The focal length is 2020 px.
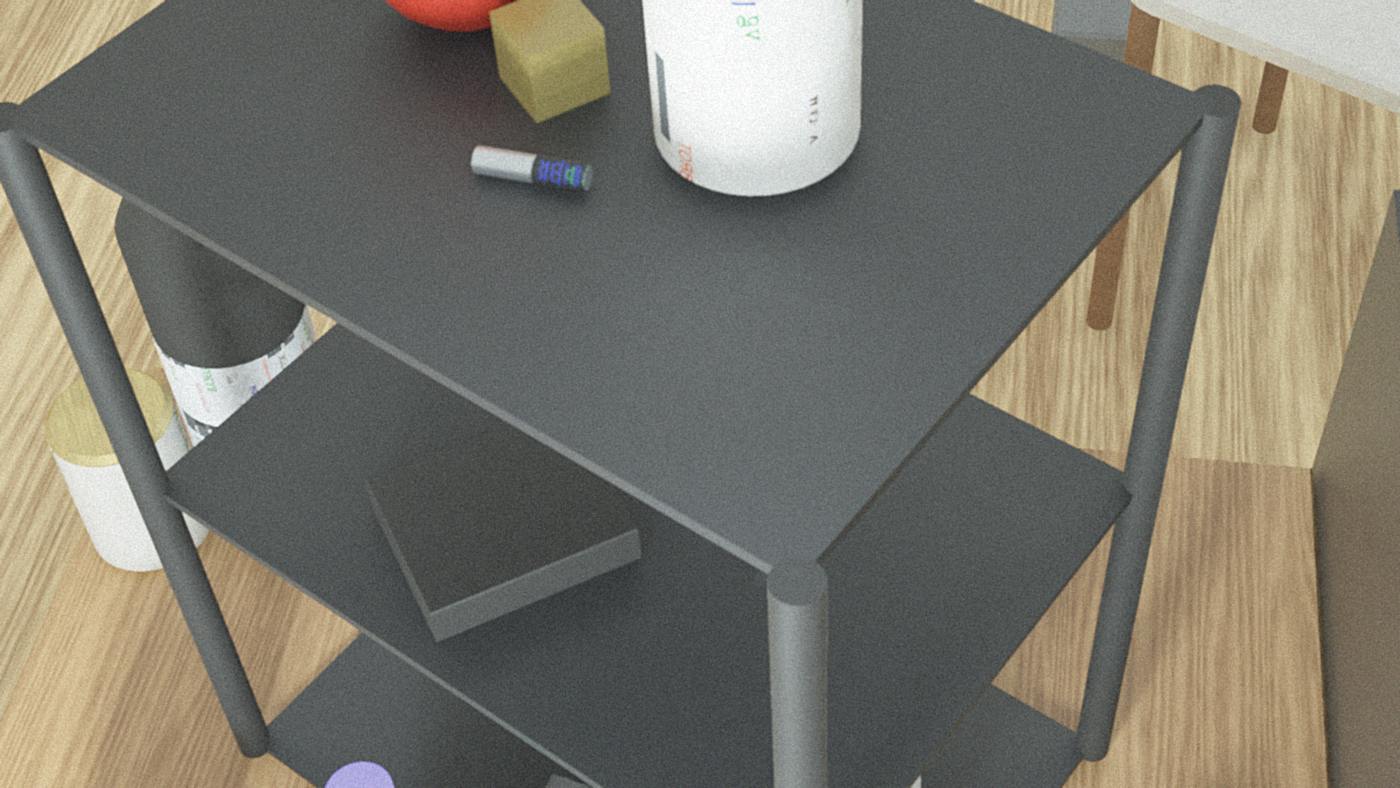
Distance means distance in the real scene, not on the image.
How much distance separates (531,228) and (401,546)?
226 mm

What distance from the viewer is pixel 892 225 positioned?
2.379ft

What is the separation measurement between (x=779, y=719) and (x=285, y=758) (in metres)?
0.53

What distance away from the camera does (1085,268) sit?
222.8 centimetres

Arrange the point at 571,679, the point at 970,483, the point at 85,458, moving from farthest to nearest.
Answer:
the point at 85,458 → the point at 970,483 → the point at 571,679

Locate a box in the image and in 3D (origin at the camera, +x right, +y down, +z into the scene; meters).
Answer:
(498, 526), at (-0.091, 0.060, 0.909)

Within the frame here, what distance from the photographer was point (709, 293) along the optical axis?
2.321 ft

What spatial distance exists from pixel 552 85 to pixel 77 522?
1.44 m

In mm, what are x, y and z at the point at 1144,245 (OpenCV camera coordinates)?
(495, -165, 2246)

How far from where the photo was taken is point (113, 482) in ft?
3.79

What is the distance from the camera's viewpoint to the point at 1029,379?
2.13 metres

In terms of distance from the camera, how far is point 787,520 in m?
0.64

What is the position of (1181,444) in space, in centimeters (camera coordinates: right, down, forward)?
(49.2, 5.2, 205.9)

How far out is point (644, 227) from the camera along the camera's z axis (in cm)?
73.0

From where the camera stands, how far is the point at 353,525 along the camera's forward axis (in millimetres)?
941

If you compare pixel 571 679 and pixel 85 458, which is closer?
pixel 571 679

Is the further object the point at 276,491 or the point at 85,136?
the point at 276,491

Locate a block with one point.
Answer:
(550,55)

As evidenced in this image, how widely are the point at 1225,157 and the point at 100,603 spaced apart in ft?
2.44
